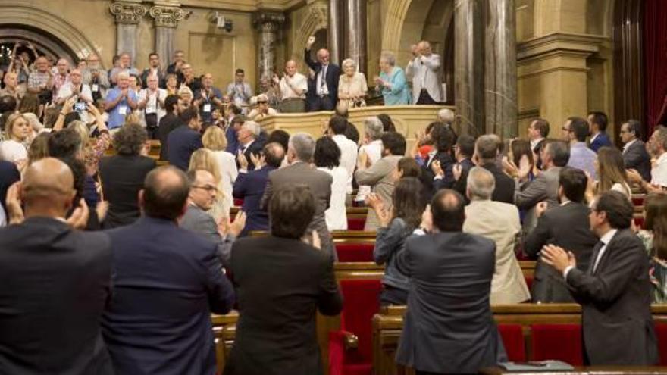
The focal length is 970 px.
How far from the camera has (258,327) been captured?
3768mm

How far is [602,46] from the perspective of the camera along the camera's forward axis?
13828 millimetres

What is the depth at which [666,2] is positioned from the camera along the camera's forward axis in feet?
43.1

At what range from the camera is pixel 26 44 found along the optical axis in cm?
1888

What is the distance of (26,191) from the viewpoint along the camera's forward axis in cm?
318

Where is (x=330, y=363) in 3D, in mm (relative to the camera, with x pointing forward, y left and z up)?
(5238, 14, -948)

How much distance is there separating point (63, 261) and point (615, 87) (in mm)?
11984

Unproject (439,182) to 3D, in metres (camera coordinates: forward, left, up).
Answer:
(7.86, -0.86, 0.04)

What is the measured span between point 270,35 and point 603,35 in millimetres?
8788

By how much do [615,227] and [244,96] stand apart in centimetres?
1413

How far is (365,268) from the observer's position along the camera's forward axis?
5.86m

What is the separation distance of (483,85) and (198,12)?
29.9 ft

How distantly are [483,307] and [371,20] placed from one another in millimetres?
14111

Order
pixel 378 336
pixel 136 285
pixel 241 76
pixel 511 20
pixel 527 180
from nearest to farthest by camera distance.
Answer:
pixel 136 285 < pixel 378 336 < pixel 527 180 < pixel 511 20 < pixel 241 76

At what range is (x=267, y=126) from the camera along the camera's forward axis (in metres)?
14.4

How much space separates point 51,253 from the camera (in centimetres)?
312

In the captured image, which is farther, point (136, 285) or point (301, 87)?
point (301, 87)

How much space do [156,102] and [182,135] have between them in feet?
15.7

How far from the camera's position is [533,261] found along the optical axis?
6324 mm

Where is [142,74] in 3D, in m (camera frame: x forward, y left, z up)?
(15.60, 3.06, 1.81)

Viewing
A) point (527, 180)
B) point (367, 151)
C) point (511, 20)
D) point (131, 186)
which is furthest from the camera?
point (511, 20)

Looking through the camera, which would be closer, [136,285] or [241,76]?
[136,285]

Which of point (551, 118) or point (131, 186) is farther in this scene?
point (551, 118)
